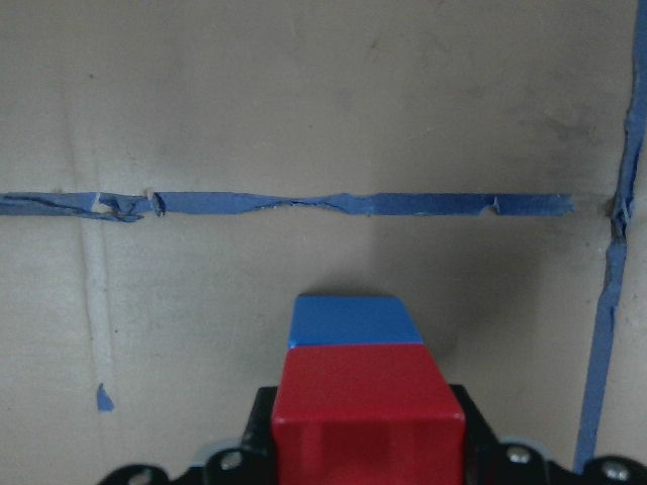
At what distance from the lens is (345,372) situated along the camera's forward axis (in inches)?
5.78

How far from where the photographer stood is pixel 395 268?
216mm

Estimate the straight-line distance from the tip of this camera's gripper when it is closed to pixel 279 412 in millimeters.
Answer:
43

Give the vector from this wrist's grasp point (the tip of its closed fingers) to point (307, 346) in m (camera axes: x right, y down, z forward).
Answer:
(-0.018, -0.021, 0.006)

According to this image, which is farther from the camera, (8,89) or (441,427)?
(8,89)

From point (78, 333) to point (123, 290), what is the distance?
3.2 centimetres

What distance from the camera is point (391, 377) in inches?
5.64

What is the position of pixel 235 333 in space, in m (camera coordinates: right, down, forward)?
(-0.043, 0.043, 0.222)

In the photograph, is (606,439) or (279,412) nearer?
(279,412)

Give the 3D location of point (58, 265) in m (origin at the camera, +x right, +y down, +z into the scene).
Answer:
(-0.122, 0.010, 0.214)

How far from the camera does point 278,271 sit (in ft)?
0.708

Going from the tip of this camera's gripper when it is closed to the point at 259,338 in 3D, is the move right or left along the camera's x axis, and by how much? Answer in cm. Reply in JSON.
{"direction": "left", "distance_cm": 4.3}

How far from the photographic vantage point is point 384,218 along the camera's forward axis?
0.693 ft

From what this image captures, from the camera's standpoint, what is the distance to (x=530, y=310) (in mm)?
222

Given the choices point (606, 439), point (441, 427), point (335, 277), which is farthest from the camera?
point (606, 439)

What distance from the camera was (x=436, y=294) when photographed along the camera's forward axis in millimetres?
219

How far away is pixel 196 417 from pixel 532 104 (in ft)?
0.698

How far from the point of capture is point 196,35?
193mm

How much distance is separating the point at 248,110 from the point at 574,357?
7.55 inches

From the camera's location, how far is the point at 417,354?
0.158m

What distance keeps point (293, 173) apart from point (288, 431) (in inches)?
4.54

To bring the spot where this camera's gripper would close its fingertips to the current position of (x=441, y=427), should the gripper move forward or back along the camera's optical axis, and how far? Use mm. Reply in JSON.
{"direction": "back", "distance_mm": 35}

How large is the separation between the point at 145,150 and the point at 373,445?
5.99 inches

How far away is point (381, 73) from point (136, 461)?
0.724 feet

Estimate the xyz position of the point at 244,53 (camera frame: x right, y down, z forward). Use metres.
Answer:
(-0.034, -0.079, 0.195)

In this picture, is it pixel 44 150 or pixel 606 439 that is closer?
pixel 44 150

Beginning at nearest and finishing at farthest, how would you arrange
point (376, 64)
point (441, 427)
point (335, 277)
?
1. point (441, 427)
2. point (376, 64)
3. point (335, 277)
